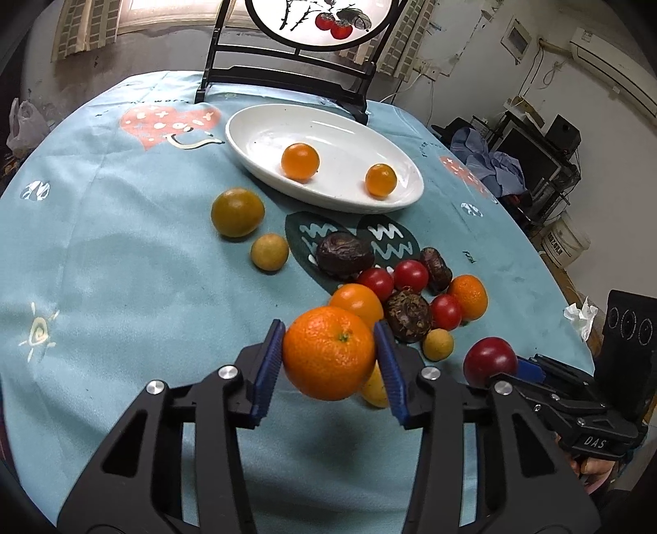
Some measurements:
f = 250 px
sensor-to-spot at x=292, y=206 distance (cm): 23
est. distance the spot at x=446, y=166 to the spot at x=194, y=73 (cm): 65
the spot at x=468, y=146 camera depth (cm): 106
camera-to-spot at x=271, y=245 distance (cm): 17
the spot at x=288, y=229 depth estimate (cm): 21
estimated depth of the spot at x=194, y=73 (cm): 44
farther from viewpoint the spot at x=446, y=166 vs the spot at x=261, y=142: spot at x=446, y=166
